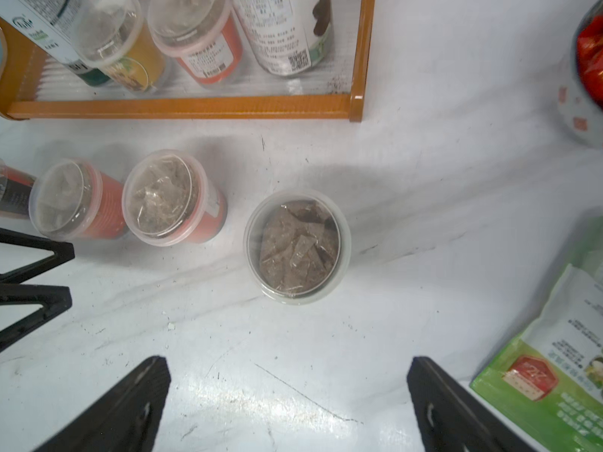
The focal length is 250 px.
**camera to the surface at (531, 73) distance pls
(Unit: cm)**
Approximately 23cm.

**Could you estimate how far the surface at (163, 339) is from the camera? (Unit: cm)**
I'd estimate 25cm.

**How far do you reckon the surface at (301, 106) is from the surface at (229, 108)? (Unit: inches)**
Best guess: 3in.

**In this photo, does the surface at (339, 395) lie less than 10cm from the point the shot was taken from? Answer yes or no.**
No

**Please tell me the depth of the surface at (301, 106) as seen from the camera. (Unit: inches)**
Close to 10in.

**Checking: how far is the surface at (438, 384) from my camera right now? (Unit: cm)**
It's about 8cm away.

